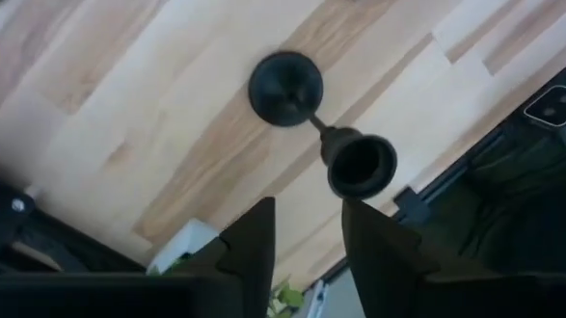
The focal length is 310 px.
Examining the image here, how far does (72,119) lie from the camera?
0.863ft

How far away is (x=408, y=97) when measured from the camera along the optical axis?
31.1 centimetres

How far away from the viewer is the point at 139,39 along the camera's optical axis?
24.8 centimetres

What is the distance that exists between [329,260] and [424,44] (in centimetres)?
25.9

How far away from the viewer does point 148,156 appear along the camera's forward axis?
288 millimetres

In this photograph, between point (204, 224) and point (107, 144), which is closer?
point (107, 144)

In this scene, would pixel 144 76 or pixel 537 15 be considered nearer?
pixel 144 76

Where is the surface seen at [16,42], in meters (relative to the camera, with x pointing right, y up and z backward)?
(-0.202, 0.088, -0.234)

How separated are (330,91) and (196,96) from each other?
122 millimetres

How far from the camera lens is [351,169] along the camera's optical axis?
0.148 metres

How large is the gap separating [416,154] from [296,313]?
0.793ft

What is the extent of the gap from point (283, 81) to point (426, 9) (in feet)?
0.477

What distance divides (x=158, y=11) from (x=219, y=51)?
0.054m

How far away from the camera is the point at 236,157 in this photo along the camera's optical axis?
304mm

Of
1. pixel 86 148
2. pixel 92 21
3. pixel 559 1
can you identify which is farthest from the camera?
pixel 559 1

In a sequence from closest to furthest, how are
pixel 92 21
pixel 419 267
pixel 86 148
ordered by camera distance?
1. pixel 419 267
2. pixel 92 21
3. pixel 86 148

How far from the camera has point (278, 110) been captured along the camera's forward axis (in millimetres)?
286

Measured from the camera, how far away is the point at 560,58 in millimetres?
324

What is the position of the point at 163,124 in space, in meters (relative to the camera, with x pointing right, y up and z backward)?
(-0.107, 0.031, -0.278)

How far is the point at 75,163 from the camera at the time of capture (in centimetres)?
27.8

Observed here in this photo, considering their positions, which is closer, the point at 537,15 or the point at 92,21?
the point at 92,21

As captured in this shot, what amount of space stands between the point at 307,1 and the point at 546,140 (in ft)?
0.893

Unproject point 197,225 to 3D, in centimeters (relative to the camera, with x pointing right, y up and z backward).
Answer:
(-8.5, -6.6, -30.9)
